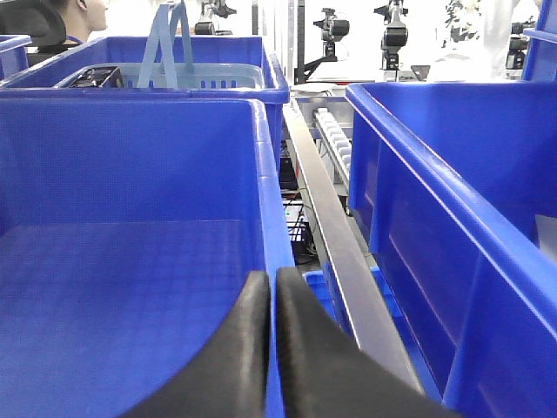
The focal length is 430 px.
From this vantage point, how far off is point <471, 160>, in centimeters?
57 cm
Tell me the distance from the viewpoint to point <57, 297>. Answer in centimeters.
41 cm
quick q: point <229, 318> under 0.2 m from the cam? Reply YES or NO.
YES
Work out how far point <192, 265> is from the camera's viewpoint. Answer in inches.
18 in
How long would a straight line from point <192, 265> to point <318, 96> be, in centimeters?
68 cm
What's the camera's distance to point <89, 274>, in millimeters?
444 mm
